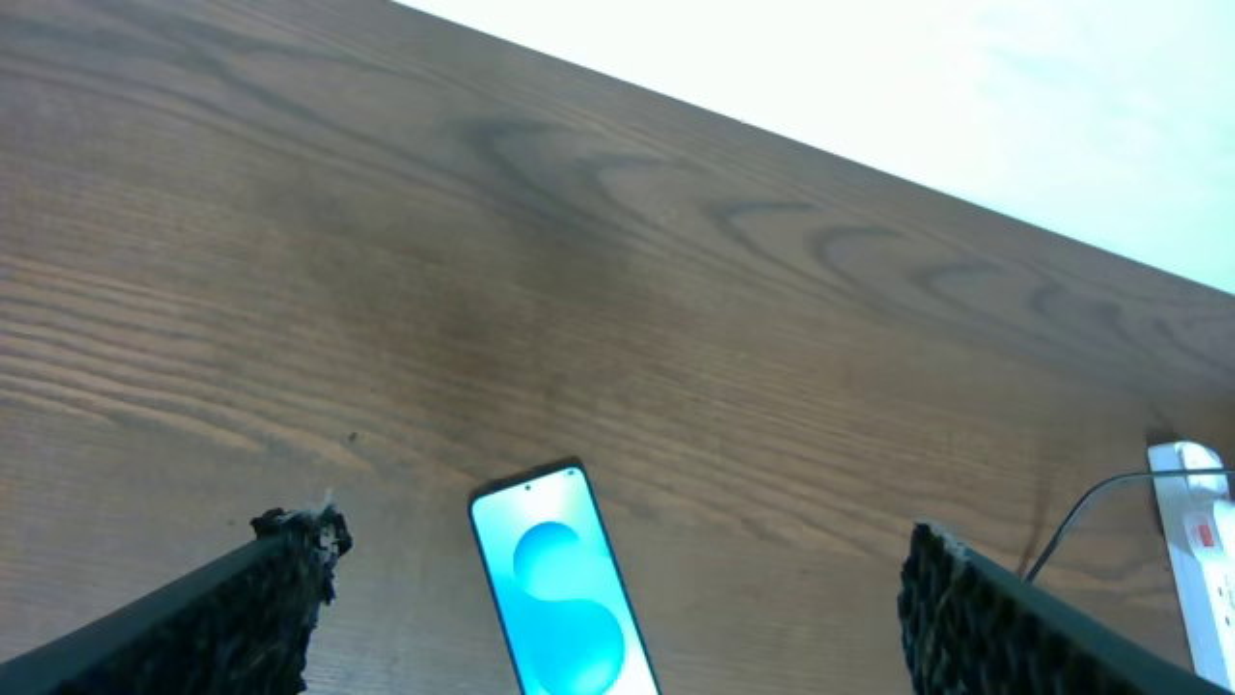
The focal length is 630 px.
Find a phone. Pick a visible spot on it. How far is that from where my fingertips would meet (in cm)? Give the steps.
Where the fingertips would meet: at (615, 569), depth ≈ 9.5 cm
Phone: at (576, 647), depth ≈ 36.2 cm
Ahead = object depth - fingertip depth = 36.2 - 9.5 = 26.7 cm
Right of the fingertips ≈ -2.6 cm
Down from the fingertips ≈ 14.0 cm
Straight-line distance = sqrt(ahead^2 + right^2 + down^2) = sqrt(26.7^2 + (-2.6)^2 + 14.0^2) = 30.3 cm
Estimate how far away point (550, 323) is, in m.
0.44
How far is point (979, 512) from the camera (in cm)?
49.2
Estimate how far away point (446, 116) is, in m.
0.47
